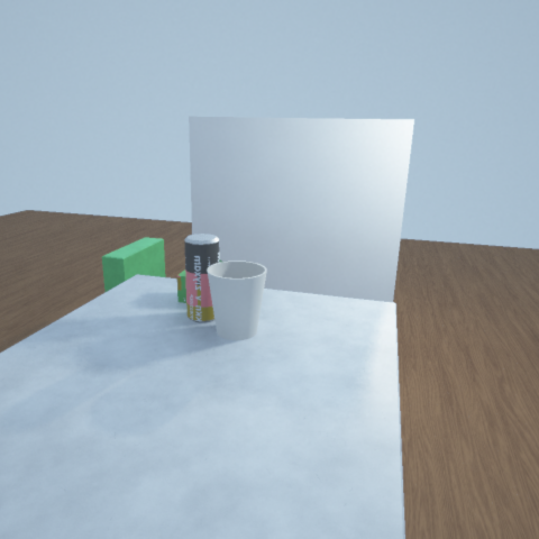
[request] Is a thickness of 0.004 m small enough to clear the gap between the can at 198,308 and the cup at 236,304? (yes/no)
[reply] Yes.
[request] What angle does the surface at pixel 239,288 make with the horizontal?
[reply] 82 deg.
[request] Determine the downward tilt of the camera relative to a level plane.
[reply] 18 deg.
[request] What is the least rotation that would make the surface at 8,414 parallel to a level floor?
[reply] 0 deg.
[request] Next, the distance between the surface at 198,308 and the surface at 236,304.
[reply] 0.095 m.
